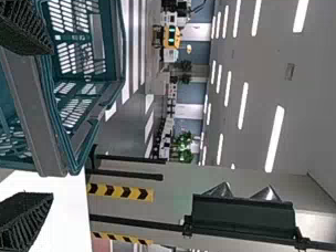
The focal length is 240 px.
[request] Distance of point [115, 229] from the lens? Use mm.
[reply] I'd estimate 2745 millimetres.
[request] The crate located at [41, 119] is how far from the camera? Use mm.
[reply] It's roughly 230 millimetres from the lens.
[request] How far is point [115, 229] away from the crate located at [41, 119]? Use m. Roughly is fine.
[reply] Around 2.83 metres, point to point.
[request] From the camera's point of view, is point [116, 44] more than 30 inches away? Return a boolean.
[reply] false
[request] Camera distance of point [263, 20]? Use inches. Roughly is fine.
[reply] Its depth is about 214 inches.
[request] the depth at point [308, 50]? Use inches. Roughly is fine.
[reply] It's roughly 135 inches from the lens.
